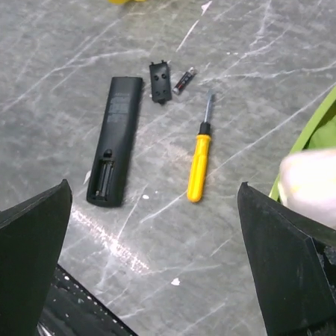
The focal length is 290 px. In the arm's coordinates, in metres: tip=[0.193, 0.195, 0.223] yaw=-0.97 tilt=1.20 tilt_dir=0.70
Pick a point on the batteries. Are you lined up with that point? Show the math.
Batteries: at (185, 79)
Spot straight below the gripper: (205, 224)
Offset right in the image ~ -0.021 m
Offset up in the image ~ 0.194 m
Image right, in the arm's axes = (cos(yaw), sin(yaw)) = (cos(-0.97), sin(-0.97)) = (0.565, -0.825)
Image up, in the arm's axes = (-sin(yaw), cos(yaw)) = (0.825, 0.565)
Move = offset right * image right + offset up * image up = -0.021 * (0.565, -0.825) + 0.194 * (0.825, 0.565) = (0.148, 0.127) m
Target = tip + move = (0.193, 0.195) + (0.148, 0.127) = (0.341, 0.322) m
Distance to move = sqrt(0.148**2 + 0.127**2) = 0.195 m
Lined up (within 0.02 m)? 0.195 >= 0.02, so no
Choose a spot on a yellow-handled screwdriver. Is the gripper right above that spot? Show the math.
Yellow-handled screwdriver: at (199, 160)
Spot straight below the gripper: (205, 224)
Offset right in the image ~ -0.003 m
Offset up in the image ~ 0.074 m
Image right, in the arm's axes = (cos(yaw), sin(yaw)) = (cos(-0.97), sin(-0.97)) = (0.565, -0.825)
Image up, in the arm's axes = (-sin(yaw), cos(yaw)) = (0.825, 0.565)
Move = offset right * image right + offset up * image up = -0.003 * (0.565, -0.825) + 0.074 * (0.825, 0.565) = (0.059, 0.044) m
Target = tip + move = (0.193, 0.195) + (0.059, 0.044) = (0.252, 0.239) m
Distance to move = sqrt(0.059**2 + 0.044**2) = 0.074 m
Lined up (within 0.02 m)? 0.074 >= 0.02, so no
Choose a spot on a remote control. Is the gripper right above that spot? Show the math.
Remote control: at (115, 141)
Spot straight below the gripper: (205, 224)
Offset right in the image ~ -0.112 m
Offset up in the image ~ 0.106 m
Image right, in the arm's axes = (cos(yaw), sin(yaw)) = (cos(-0.97), sin(-0.97)) = (0.565, -0.825)
Image up, in the arm's axes = (-sin(yaw), cos(yaw)) = (0.825, 0.565)
Move = offset right * image right + offset up * image up = -0.112 * (0.565, -0.825) + 0.106 * (0.825, 0.565) = (0.024, 0.152) m
Target = tip + move = (0.193, 0.195) + (0.024, 0.152) = (0.217, 0.347) m
Distance to move = sqrt(0.024**2 + 0.152**2) = 0.154 m
Lined up (within 0.02 m)? 0.154 >= 0.02, so no
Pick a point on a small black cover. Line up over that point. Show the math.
Small black cover: at (160, 80)
Spot straight below the gripper: (205, 224)
Offset right in the image ~ -0.056 m
Offset up in the image ~ 0.197 m
Image right, in the arm's axes = (cos(yaw), sin(yaw)) = (cos(-0.97), sin(-0.97)) = (0.565, -0.825)
Image up, in the arm's axes = (-sin(yaw), cos(yaw)) = (0.825, 0.565)
Move = offset right * image right + offset up * image up = -0.056 * (0.565, -0.825) + 0.197 * (0.825, 0.565) = (0.131, 0.158) m
Target = tip + move = (0.193, 0.195) + (0.131, 0.158) = (0.324, 0.353) m
Distance to move = sqrt(0.131**2 + 0.158**2) = 0.205 m
Lined up to begin with (within 0.02 m)? 0.205 >= 0.02, so no
